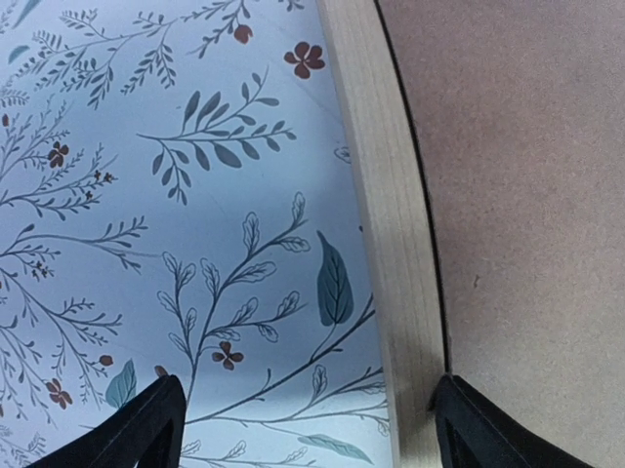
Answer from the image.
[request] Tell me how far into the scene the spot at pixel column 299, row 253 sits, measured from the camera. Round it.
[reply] Its depth is about 12 cm.
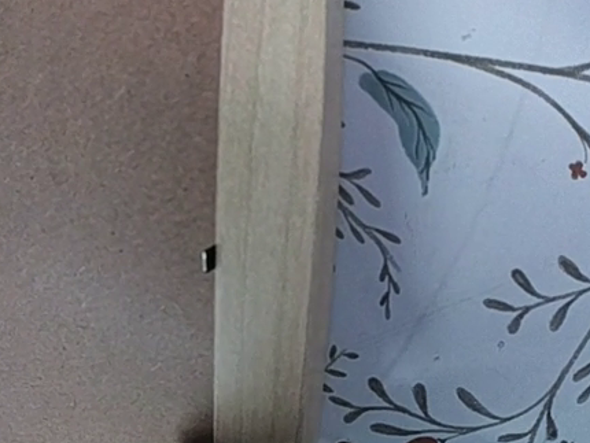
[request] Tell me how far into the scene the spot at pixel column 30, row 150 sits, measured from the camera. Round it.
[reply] Its depth is about 10 cm.
